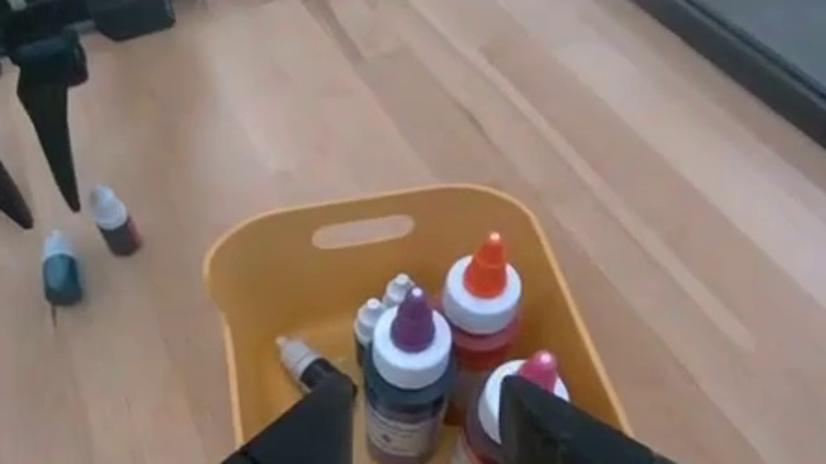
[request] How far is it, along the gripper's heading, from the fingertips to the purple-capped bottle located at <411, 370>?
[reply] 0.085m.
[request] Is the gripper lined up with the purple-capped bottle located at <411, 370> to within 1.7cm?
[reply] No.
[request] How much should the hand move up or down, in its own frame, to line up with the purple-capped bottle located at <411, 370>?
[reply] Down 0.031m.
